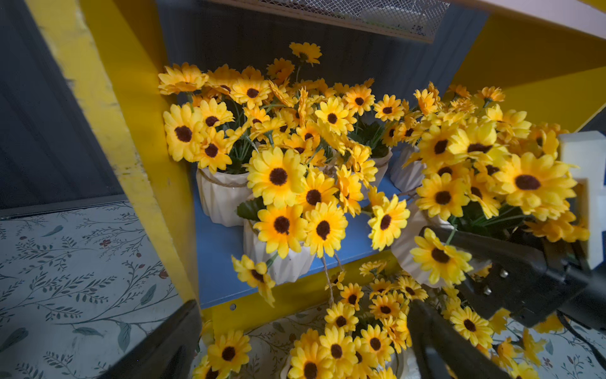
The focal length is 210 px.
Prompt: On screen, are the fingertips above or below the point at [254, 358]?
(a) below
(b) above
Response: b

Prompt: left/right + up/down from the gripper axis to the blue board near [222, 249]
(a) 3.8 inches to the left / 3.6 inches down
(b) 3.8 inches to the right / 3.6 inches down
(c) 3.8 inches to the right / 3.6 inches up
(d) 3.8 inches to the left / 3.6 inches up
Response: a

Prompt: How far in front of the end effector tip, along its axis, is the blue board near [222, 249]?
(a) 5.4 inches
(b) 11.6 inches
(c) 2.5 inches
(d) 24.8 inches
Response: a

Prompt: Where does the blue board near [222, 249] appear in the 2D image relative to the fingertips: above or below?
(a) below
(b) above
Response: b

